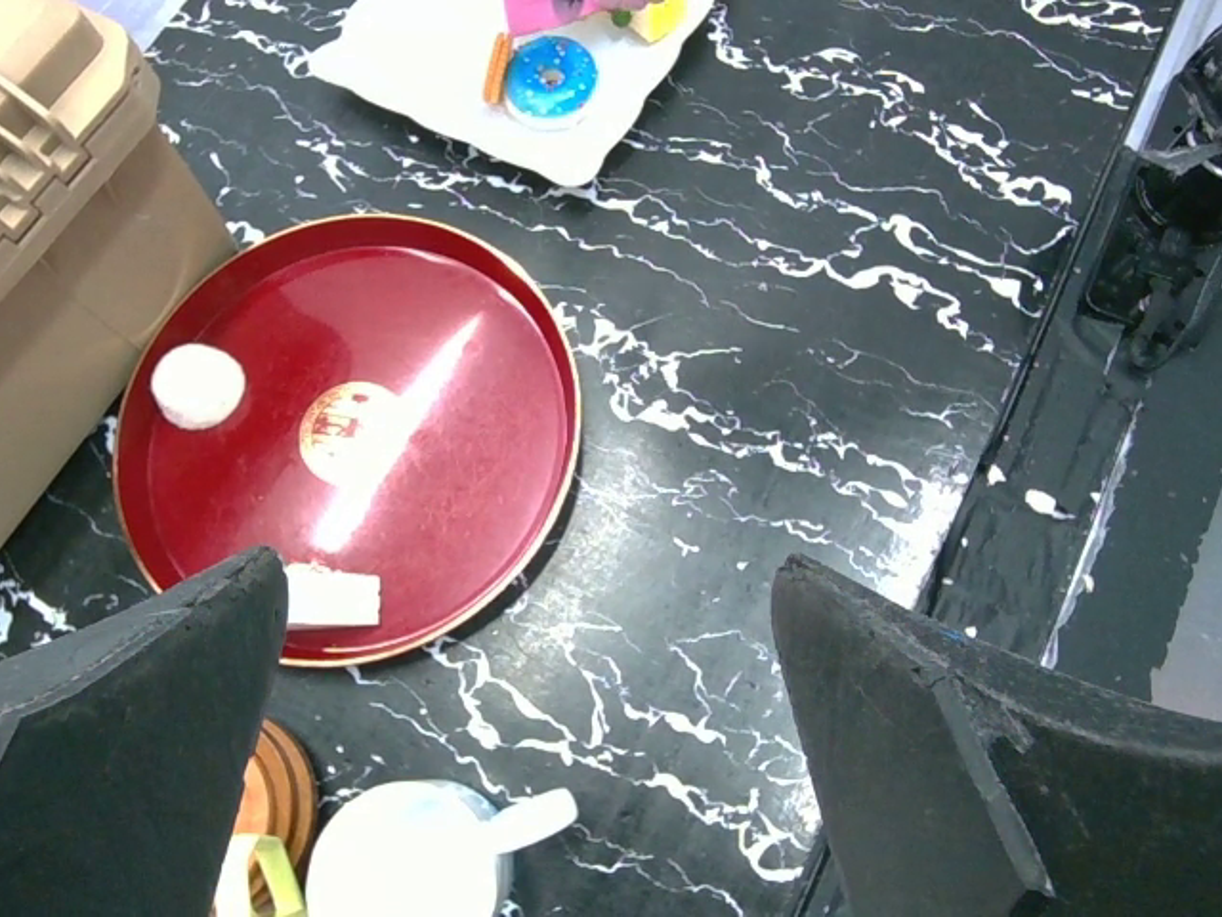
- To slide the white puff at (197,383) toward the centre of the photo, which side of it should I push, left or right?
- left
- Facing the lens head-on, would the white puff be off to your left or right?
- right
